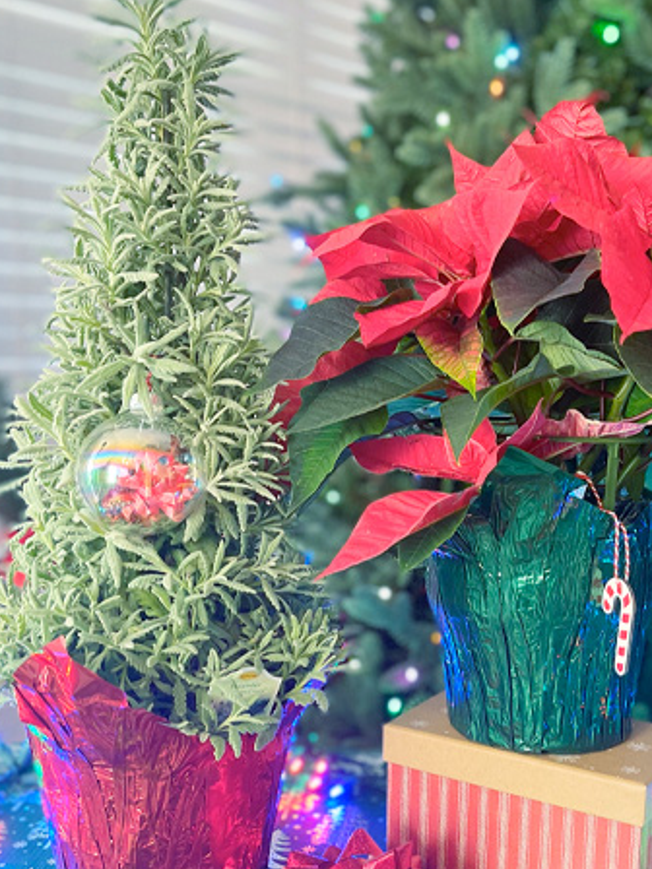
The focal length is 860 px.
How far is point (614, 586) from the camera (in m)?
0.508
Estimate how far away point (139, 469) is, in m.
0.486
